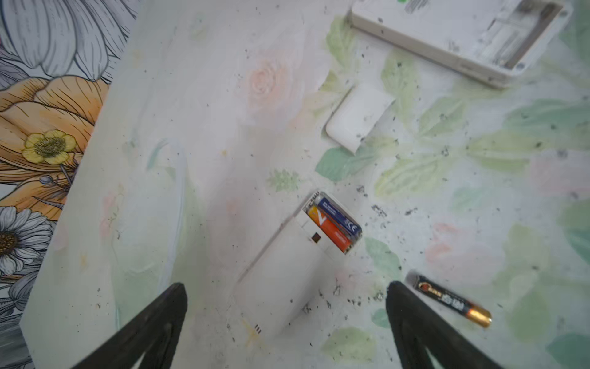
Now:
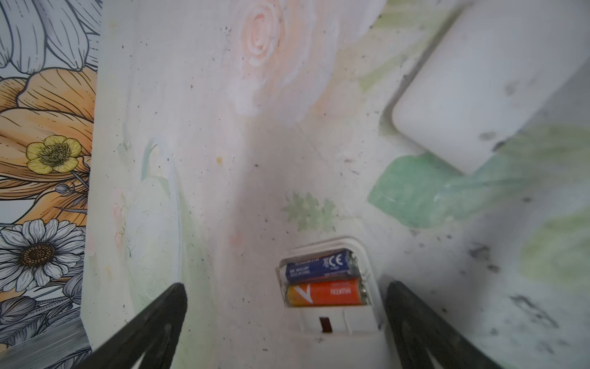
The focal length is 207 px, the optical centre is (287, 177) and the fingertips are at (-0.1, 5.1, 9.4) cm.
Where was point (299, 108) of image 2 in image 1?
[281, 123]
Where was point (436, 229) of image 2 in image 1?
[344, 181]
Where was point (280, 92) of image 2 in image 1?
[271, 114]
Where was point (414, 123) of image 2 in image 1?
[336, 132]
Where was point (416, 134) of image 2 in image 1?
[336, 137]
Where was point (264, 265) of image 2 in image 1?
[251, 217]
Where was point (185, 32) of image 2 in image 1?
[207, 71]
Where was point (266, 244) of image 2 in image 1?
[254, 204]
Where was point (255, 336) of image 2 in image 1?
[240, 270]
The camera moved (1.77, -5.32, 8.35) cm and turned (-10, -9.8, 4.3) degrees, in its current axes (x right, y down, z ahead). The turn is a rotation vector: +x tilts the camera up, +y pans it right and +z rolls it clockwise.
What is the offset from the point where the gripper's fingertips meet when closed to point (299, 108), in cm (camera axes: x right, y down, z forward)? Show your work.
Same point in image 1: (281, 123)
Lens distortion: small, but non-square pixels can throw off triangulation
Estimated depth ≈ 12.1 cm
Right of the camera ≈ 0.7 cm
Down from the camera ≈ -3.8 cm
From the fingertips = (right, down, depth) - fingertips = (0.7, -3.8, 12.1) - (-0.1, 5.1, 9.4) = (0.8, -8.9, 2.7) cm
Between the fingers? no
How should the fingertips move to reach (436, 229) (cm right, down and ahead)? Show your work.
Same point in image 1: (344, 181)
Lens distortion: small
With the camera's turn undone = (344, 181) rotated by (10, 9.8, -4.3) degrees = (384, 138)
Parallax in y = 138 - 229 = -91 px
Pixels from centre = 138 - 177 = -39 px
Depth = (focal length · move down - pixels from centre · move ahead) / parallax = (207 · (-5.32) - (-39) · 8.35) / (-91) = (-1101.24 - (-325.65)) / (-91) = -775.59 / (-91) = 8.5 cm
Right of the camera = (x - centre x) · depth / focal length = (436 - 287) · 8.5 / 207 = 6.1 cm
Down from the camera = (y - centre y) · depth / focal length = (229 - 177) · 8.5 / 207 = 2.1 cm
From the fingertips = (right, down, depth) - fingertips = (6.1, 2.1, 8.5) - (-0.1, 5.1, 9.4) = (6.2, -3.0, -0.9) cm
Between the fingers? no
